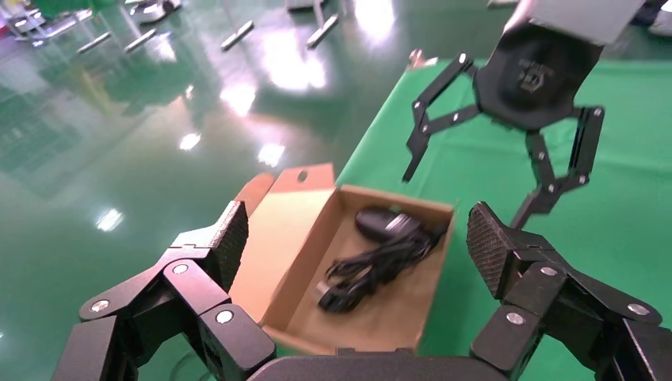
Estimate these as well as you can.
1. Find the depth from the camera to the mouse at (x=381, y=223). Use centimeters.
50.6 cm
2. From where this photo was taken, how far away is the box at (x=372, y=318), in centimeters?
44.2 cm
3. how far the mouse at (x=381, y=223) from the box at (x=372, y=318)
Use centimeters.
13.5 cm
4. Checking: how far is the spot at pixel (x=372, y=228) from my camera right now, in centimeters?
50.5 cm
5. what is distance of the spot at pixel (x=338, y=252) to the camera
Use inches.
20.5 in
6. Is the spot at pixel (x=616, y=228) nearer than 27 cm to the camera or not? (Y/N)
N
